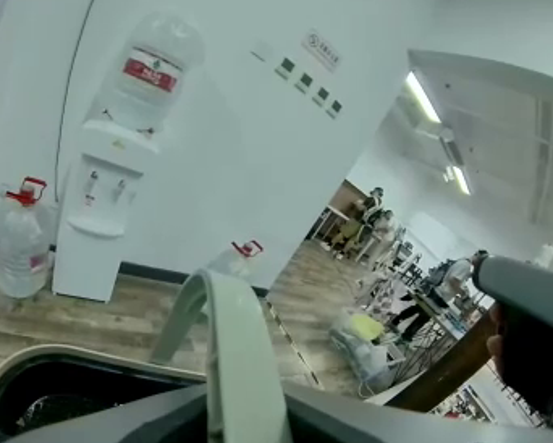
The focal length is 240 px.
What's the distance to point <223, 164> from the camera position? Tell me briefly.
I'd say 126.7cm.

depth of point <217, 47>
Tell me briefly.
Estimated at 98.5cm.

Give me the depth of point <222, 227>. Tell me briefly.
The camera is 144.2cm from point <222, 227>.

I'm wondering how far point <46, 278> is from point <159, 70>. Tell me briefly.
Just about 104.7cm.

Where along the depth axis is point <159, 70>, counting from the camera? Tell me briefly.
It's roughly 73.9cm from the lens.

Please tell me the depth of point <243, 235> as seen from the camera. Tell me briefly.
Estimated at 154.5cm.

